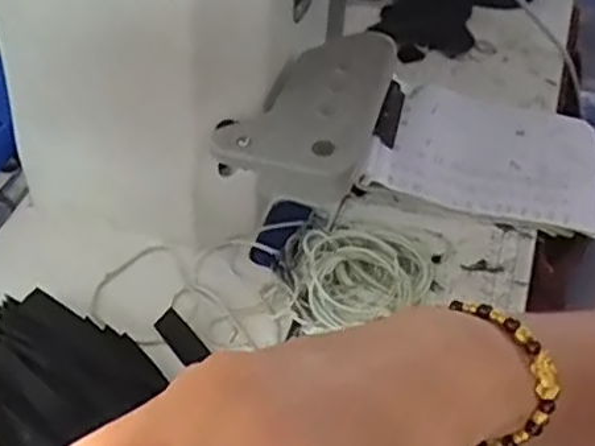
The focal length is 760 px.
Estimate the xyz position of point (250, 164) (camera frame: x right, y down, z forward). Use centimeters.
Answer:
(-2.3, -2.8, 36.5)

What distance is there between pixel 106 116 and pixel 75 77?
2.4 cm

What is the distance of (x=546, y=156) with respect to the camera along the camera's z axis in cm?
47.3

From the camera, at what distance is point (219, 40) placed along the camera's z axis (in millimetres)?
343

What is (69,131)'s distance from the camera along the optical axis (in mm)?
397

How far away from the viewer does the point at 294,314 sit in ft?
1.341

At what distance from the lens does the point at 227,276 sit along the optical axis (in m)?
0.421

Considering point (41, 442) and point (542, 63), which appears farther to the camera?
point (542, 63)

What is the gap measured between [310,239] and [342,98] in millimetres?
95

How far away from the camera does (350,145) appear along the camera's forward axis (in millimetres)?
364

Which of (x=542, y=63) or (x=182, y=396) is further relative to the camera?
(x=542, y=63)

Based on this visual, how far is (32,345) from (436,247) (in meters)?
0.224

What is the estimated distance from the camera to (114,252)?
1.408ft

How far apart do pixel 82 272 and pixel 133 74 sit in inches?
4.77

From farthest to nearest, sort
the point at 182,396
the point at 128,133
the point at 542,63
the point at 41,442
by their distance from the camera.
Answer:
1. the point at 542,63
2. the point at 128,133
3. the point at 41,442
4. the point at 182,396

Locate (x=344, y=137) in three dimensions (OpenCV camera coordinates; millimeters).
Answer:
(23, -41, 365)

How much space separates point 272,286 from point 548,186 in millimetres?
179

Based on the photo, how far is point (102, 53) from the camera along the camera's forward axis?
359 mm

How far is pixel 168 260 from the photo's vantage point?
0.426m

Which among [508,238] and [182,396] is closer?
[182,396]

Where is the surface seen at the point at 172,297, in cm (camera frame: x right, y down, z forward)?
(-6.8, 4.0, 41.1)

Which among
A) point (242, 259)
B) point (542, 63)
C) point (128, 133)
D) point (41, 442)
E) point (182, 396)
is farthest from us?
point (542, 63)
